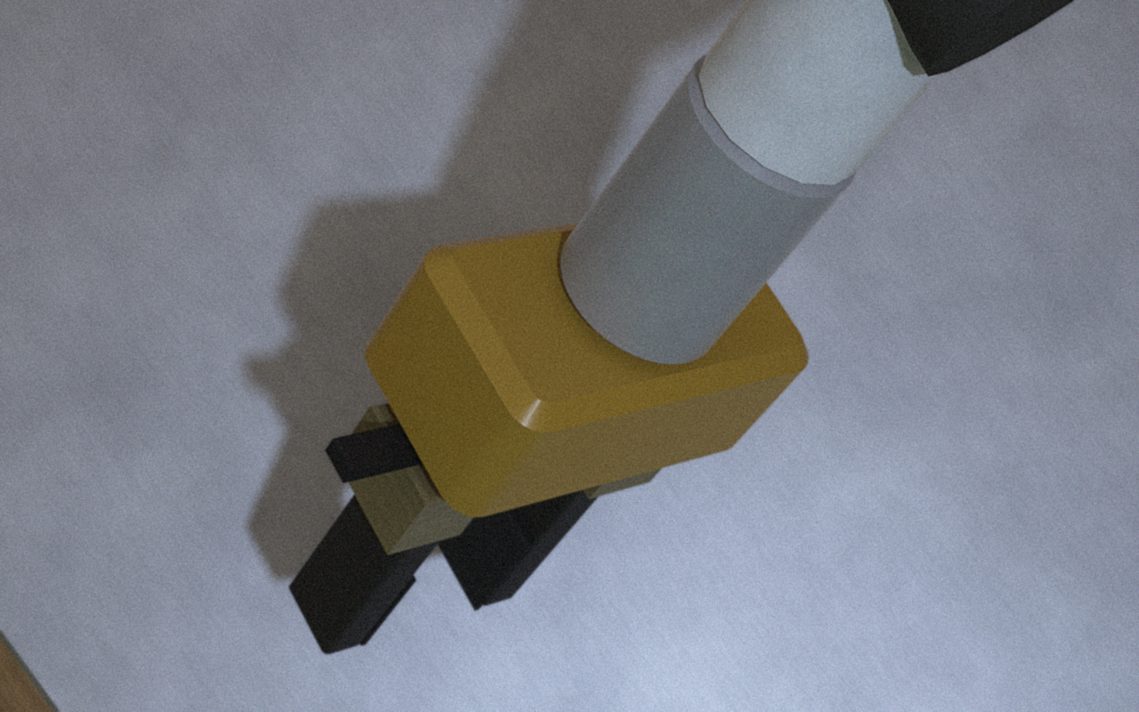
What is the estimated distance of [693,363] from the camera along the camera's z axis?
48.5cm

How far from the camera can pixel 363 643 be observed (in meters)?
0.563

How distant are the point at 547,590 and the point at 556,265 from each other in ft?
0.764

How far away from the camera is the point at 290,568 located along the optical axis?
68.8 cm

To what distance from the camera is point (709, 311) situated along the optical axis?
462mm

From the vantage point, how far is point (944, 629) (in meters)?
0.698

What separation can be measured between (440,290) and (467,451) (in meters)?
0.038

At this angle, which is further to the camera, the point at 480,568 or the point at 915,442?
the point at 915,442

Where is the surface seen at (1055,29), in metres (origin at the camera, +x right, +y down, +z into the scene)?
(0.176, -0.118, 0.731)

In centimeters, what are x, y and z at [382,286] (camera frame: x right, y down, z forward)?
(-6.5, -2.4, 70.4)

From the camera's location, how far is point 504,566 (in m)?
0.576

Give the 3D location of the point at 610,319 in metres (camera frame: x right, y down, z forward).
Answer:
(0.010, -0.009, 0.467)

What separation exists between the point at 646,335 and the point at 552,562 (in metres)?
0.240

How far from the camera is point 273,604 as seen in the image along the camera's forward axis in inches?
27.02

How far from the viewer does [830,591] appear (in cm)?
69.8

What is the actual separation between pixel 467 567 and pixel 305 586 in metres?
0.054

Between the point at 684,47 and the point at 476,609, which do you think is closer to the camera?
the point at 476,609

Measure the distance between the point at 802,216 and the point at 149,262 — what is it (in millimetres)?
325

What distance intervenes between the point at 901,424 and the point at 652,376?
252 mm

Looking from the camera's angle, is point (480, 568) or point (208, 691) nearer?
point (480, 568)

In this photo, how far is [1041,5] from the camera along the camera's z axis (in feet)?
1.305
